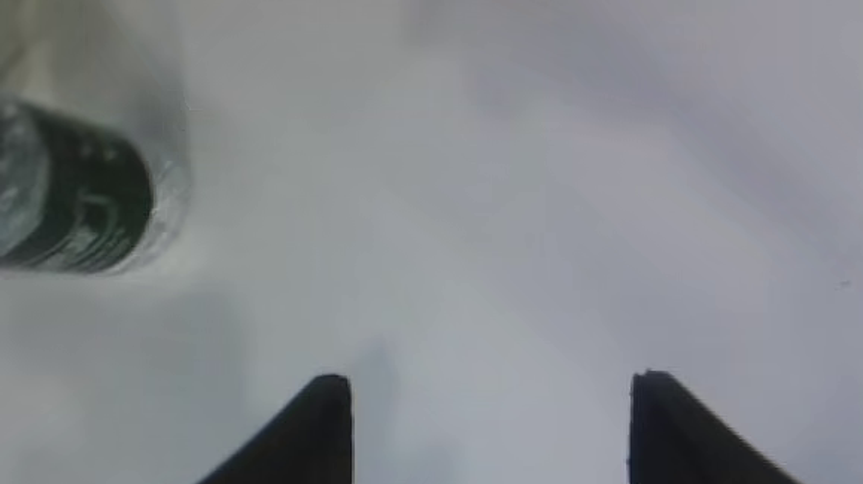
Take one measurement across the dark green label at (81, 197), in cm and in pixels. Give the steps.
Physical size: about 5.2 cm
Endpoints: (71, 270), (91, 127)
Size in pixels = sqrt((91 - 71)^2 + (270 - 127)^2) = 144 px
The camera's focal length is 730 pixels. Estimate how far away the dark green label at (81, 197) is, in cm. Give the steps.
Distance from the camera = focal length * physical size / size in pixels = 730 * 5.2 / 144 = 26.4 cm
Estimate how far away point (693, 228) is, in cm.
27.6
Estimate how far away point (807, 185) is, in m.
0.27
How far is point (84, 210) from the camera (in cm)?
25.0
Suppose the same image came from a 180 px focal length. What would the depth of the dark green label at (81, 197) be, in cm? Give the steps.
Distance from the camera = focal length * physical size / size in pixels = 180 * 5.2 / 144 = 6.5 cm
